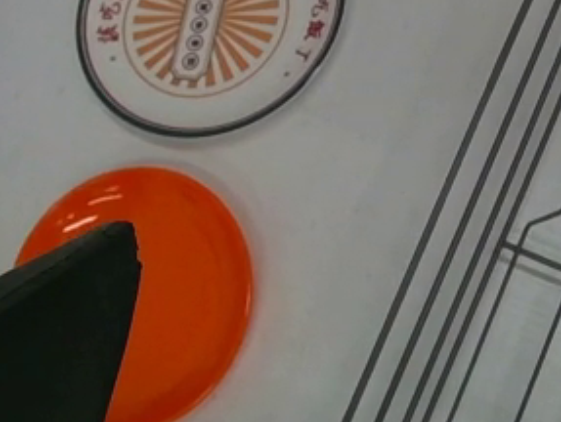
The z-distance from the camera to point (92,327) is 133 mm.
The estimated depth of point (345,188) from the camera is 448 mm.
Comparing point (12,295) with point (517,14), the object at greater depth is point (517,14).
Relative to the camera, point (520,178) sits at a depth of 417 mm.
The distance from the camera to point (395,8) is 463 mm.
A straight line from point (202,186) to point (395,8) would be 159 mm long.
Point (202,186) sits 463 mm from the camera.
